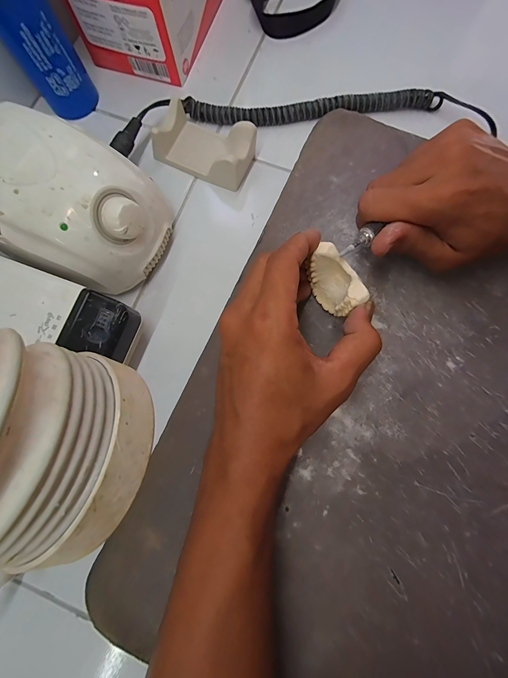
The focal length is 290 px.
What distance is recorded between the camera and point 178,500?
0.762ft

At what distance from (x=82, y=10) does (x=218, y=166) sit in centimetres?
18.7

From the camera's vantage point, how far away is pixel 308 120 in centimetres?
28.9

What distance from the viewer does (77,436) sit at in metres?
0.073

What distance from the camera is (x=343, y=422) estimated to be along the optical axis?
23.5cm

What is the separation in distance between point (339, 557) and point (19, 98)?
0.519 metres

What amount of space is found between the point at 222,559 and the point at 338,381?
125 mm

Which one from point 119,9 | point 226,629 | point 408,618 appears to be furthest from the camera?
point 119,9

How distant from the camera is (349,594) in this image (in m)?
0.214

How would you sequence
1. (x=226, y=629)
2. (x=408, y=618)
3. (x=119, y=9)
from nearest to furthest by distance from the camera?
(x=226, y=629) → (x=408, y=618) → (x=119, y=9)

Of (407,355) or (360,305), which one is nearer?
(360,305)

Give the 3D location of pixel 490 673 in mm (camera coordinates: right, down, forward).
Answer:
(160, 226, 198)

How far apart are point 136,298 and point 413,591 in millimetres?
315

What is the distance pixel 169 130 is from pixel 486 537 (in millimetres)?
421

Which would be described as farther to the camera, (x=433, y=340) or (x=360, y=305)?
(x=433, y=340)

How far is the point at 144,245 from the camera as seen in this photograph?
0.237m

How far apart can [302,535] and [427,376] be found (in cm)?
15.9

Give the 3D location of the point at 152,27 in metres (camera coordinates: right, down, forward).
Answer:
(-0.089, -0.273, 0.257)

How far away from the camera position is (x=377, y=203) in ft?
0.685

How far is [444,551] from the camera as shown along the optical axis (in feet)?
0.712

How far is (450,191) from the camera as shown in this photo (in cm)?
18.7

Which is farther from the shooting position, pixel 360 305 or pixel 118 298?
pixel 118 298

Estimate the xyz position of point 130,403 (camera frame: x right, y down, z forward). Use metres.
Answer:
(-0.037, 0.019, 0.087)
